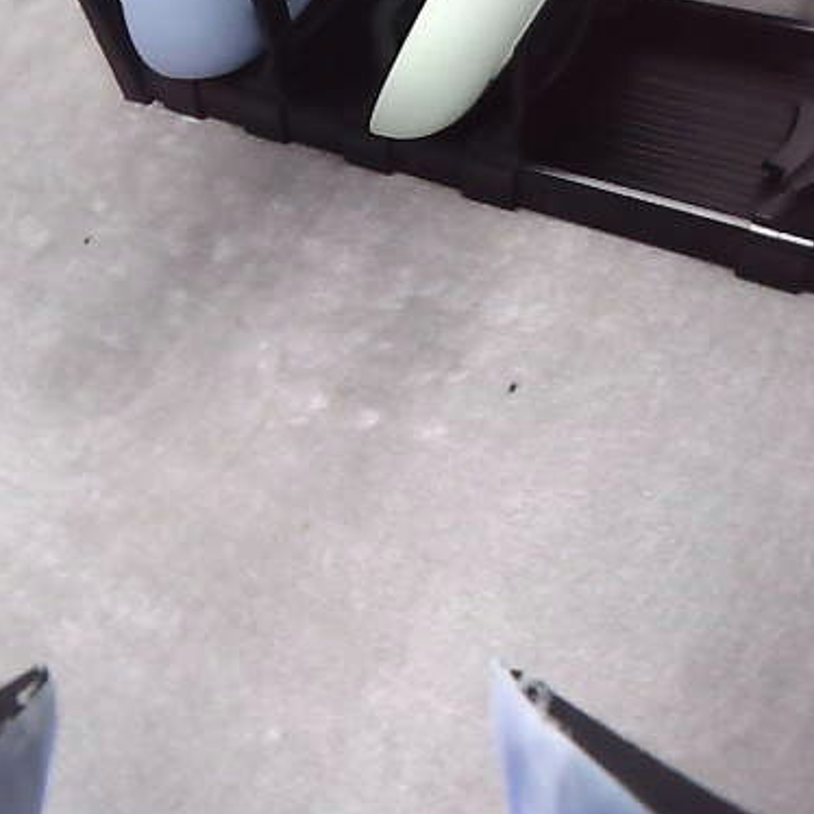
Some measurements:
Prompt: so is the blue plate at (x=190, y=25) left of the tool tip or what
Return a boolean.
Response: True

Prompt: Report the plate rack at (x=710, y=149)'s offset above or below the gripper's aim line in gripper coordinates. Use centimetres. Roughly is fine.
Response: 6 centimetres up

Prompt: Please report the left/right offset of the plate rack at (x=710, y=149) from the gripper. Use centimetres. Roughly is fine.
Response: 17 centimetres to the right

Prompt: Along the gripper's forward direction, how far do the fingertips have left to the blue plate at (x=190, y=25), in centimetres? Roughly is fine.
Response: ~32 centimetres

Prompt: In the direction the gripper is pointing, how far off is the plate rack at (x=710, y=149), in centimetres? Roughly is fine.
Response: ~30 centimetres

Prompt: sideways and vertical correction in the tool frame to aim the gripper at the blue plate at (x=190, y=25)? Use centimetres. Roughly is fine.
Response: 4 centimetres to the left / 11 centimetres up

